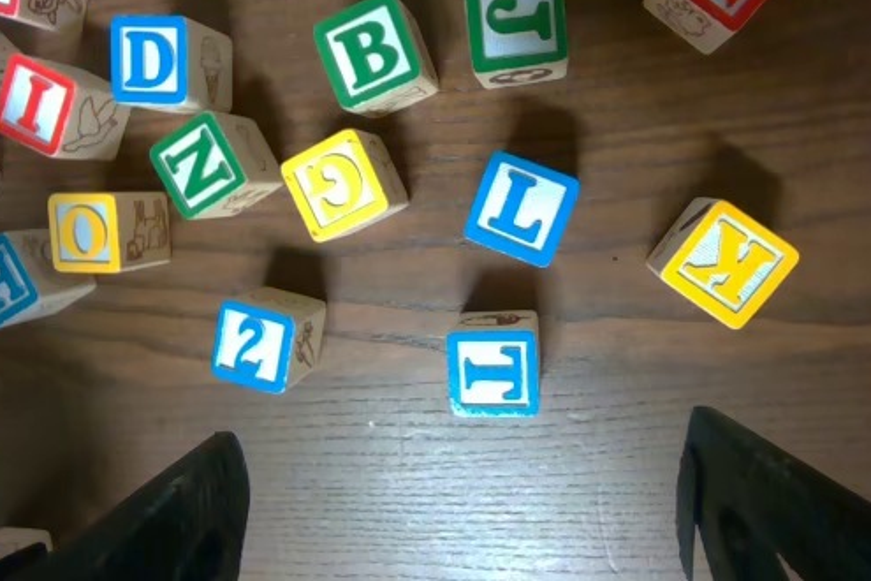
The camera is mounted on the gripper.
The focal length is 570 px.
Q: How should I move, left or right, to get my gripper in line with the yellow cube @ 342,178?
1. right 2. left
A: 2.
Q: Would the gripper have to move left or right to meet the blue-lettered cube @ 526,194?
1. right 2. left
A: 1.
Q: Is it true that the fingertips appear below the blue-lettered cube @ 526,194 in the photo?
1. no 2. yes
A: 2.
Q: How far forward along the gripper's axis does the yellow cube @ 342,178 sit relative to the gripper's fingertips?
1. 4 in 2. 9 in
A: 1.
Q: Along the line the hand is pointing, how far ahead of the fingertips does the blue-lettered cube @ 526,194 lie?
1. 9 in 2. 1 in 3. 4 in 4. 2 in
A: 3.
